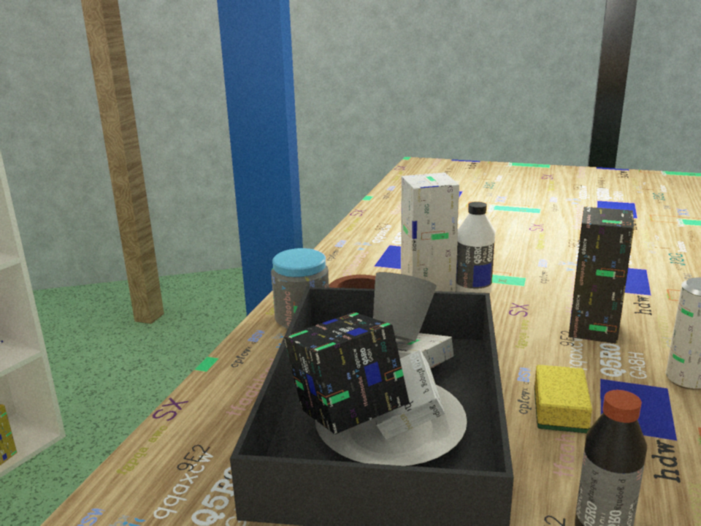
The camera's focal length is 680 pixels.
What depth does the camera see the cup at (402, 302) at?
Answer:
85.4 cm.
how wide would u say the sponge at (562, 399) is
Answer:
6.1 cm.
